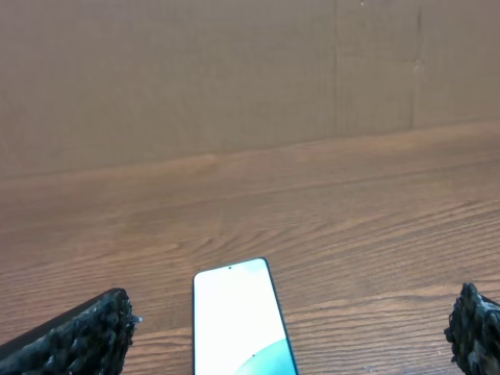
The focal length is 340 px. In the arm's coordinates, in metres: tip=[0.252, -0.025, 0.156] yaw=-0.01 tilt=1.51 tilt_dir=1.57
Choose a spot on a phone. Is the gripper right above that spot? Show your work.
Phone: at (242, 347)
Spot straight below the gripper: below the image
Offset right in the image: about -0.051 m
Offset up in the image: about 0.099 m
Image right, in the arm's axes = (cos(yaw), sin(yaw)) = (cos(-0.01), sin(-0.01)) = (1.000, -0.010)
Image up, in the arm's axes = (-sin(yaw), cos(yaw)) = (0.010, 1.000)
Move = offset right * image right + offset up * image up = -0.051 * (1.000, -0.010) + 0.099 * (0.010, 1.000) = (-0.050, 0.100) m
Goal = tip + move = (0.252, -0.025) + (-0.050, 0.100) = (0.202, 0.075) m
Length of the move = sqrt((-0.050)^2 + 0.100^2) = 0.112 m
Lined up (within 0.02 m)? 0.112 >= 0.02, so no
